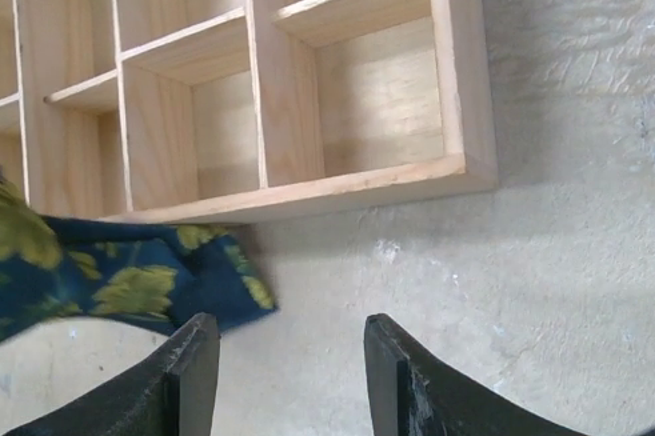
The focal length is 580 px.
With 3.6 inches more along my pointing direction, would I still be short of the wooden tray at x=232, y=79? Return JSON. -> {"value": true}
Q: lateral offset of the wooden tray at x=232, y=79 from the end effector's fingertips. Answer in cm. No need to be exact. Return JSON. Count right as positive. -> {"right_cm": -3}
